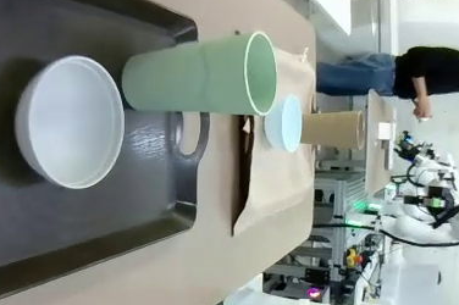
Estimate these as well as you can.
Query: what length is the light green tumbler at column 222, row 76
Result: 0.187 metres
